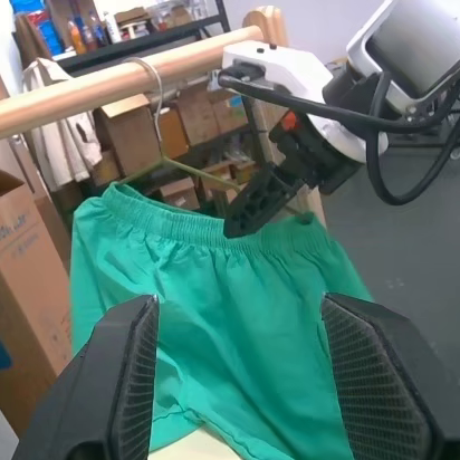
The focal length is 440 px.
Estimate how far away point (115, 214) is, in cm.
41.1
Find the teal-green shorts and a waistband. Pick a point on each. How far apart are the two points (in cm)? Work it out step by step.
Teal-green shorts: pixel (243, 369), depth ≈ 38.8 cm
Waistband: pixel (296, 233), depth ≈ 37.5 cm
Gap in the image plane ≈ 12.6 cm
Depth gap = 38.8 - 37.5 = 1.3 cm
Distance = √(gap in the image plane² + depth gap²) = √(12.6² + 1.3²) = 12.7 cm
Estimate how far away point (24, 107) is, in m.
0.342
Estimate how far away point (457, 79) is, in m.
0.238
